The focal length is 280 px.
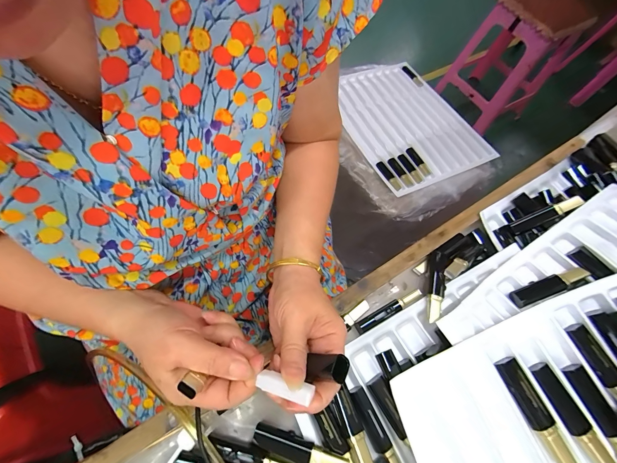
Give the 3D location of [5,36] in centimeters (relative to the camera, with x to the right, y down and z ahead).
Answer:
(-8.9, -5.8, 8.3)

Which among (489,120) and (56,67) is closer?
(56,67)

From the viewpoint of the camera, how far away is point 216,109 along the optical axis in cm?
19.5

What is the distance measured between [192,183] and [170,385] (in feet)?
0.495

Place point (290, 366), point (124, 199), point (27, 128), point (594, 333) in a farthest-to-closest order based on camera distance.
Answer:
point (594, 333) → point (290, 366) → point (124, 199) → point (27, 128)

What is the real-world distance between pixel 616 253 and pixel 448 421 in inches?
11.12

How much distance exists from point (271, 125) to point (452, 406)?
0.900ft

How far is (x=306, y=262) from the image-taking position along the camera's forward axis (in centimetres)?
28.0

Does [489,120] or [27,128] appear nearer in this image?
[27,128]

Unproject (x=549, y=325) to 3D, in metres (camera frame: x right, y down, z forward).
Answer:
(0.237, 0.092, 0.276)

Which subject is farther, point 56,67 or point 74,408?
point 74,408

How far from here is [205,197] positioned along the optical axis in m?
0.214

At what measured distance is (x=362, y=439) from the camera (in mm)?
247

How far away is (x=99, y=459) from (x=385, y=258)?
68.6 centimetres

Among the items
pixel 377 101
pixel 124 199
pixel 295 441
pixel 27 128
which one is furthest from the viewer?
pixel 377 101

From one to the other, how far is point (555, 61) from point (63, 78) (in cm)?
195.3

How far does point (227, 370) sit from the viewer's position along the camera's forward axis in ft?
0.698

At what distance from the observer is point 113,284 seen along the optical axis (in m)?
0.250

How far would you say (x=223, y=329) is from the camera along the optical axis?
239mm

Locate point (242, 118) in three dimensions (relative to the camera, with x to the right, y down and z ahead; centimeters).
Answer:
(-4.9, -8.3, 20.5)

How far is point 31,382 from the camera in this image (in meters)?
0.442

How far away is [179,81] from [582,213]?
45.1 centimetres

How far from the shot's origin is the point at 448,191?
2.138 ft
